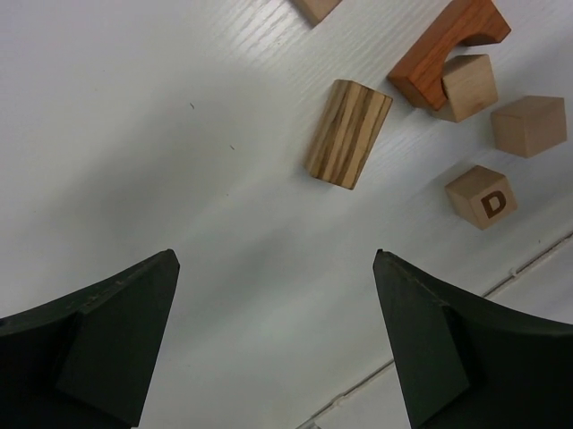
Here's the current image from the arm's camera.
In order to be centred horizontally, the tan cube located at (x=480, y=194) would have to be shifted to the left.
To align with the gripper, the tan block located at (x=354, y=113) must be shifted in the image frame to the left.
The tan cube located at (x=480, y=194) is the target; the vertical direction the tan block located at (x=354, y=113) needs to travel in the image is down.
